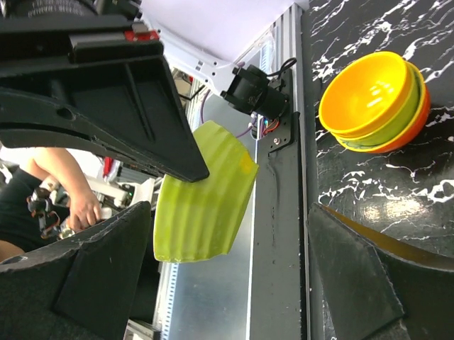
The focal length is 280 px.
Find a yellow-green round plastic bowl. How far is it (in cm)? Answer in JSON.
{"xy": [199, 214], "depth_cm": 16.8}
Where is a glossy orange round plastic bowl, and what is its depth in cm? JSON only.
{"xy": [367, 92], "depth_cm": 35.8}
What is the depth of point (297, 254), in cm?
46.5
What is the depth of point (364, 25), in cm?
49.3
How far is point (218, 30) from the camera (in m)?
0.807
